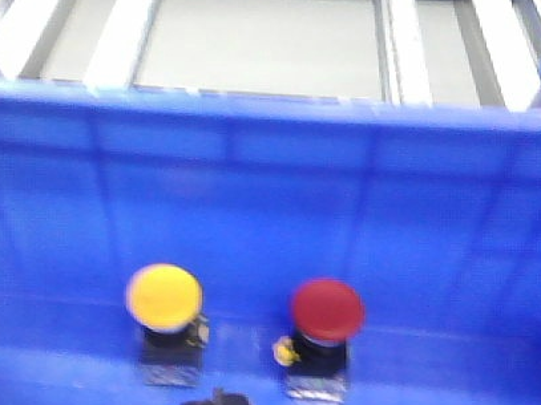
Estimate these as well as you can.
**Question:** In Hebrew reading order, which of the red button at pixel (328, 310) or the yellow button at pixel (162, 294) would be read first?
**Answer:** The red button.

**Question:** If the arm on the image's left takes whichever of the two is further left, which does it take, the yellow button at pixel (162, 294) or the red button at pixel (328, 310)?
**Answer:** The yellow button.

